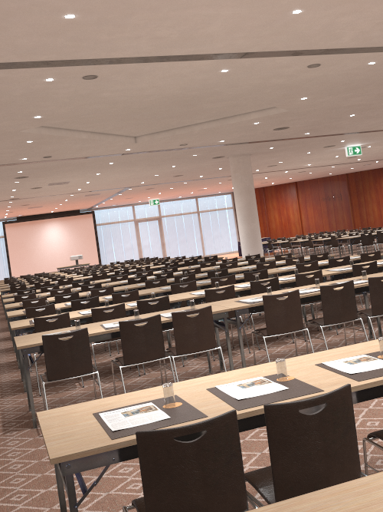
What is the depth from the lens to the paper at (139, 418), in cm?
341.5
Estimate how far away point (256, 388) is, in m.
3.671
